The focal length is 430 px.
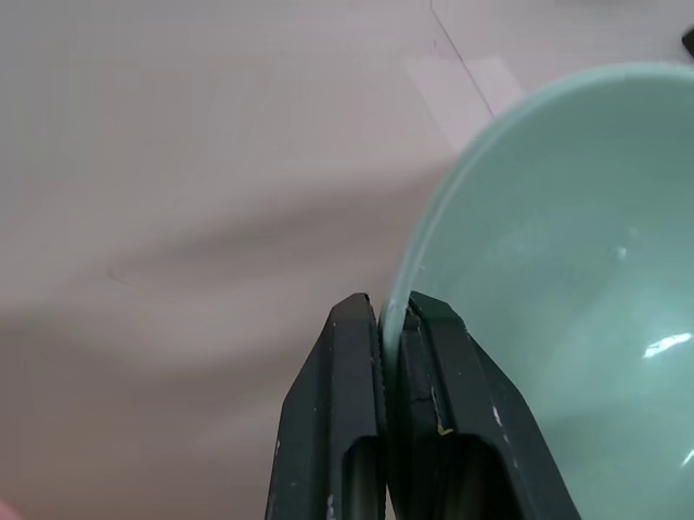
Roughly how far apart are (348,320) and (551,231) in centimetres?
7.0

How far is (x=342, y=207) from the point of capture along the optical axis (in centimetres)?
16.0

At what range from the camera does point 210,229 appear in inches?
5.60

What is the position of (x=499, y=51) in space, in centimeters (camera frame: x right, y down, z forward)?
(8.5, -11.2, 22.8)

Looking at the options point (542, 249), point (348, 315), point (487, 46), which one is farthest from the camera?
point (487, 46)

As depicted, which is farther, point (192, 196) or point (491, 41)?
point (491, 41)

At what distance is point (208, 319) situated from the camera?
13.1 cm

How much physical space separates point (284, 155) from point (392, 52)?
8.5cm

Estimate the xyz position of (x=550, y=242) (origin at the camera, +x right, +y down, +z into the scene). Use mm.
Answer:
(56, -5, 115)

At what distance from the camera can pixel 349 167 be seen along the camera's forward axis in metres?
0.169

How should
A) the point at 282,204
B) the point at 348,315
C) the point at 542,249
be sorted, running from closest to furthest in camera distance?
1. the point at 348,315
2. the point at 542,249
3. the point at 282,204

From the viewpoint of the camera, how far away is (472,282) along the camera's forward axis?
0.352ft

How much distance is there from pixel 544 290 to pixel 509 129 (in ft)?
0.188

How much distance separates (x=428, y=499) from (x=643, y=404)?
0.334ft

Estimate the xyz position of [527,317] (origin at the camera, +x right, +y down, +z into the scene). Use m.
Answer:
(0.051, 0.016, 0.117)

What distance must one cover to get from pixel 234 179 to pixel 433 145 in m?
0.089

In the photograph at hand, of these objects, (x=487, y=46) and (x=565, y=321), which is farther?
(x=487, y=46)

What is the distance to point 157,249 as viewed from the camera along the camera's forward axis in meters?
0.135

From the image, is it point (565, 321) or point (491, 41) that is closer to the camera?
point (565, 321)

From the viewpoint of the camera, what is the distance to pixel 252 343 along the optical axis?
13.0 cm

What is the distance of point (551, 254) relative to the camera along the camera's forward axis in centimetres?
11.6

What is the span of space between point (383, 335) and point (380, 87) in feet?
0.484

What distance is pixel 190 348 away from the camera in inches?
4.96
